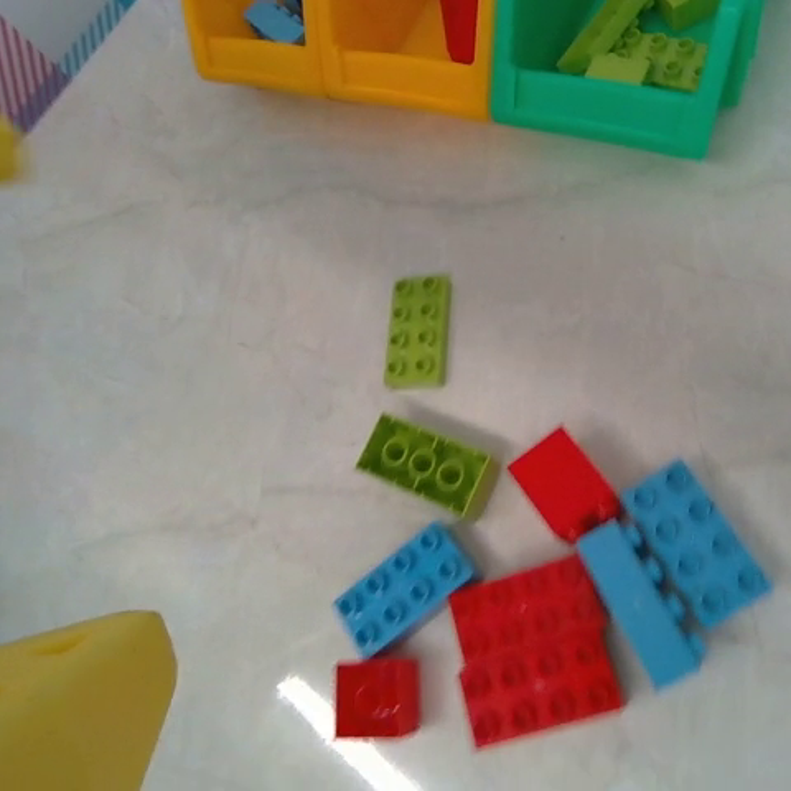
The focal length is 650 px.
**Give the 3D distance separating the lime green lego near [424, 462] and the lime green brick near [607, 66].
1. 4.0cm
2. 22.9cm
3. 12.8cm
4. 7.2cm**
2. 22.9cm

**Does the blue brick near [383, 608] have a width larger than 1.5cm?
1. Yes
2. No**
1. Yes

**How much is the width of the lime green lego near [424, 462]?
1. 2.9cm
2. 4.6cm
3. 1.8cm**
1. 2.9cm

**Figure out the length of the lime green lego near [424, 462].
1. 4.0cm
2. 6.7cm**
2. 6.7cm

